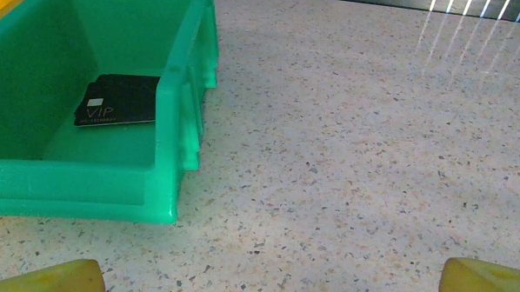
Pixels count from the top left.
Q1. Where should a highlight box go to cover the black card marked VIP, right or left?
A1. left

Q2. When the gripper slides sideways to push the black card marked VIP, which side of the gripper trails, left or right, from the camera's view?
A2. right

